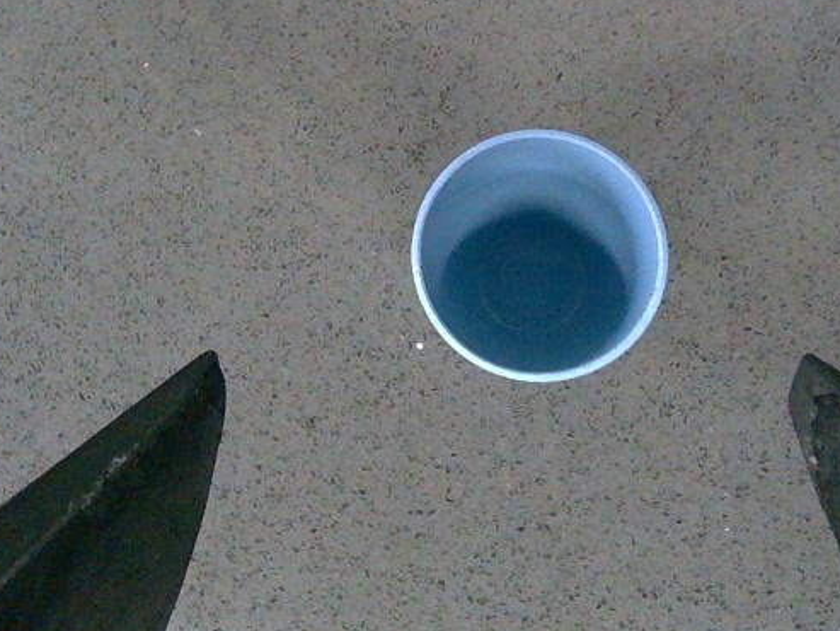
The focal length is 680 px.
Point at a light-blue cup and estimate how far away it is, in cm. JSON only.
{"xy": [537, 241], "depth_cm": 30.9}
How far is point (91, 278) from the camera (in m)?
0.33
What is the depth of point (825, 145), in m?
0.31
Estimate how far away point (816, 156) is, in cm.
30.6
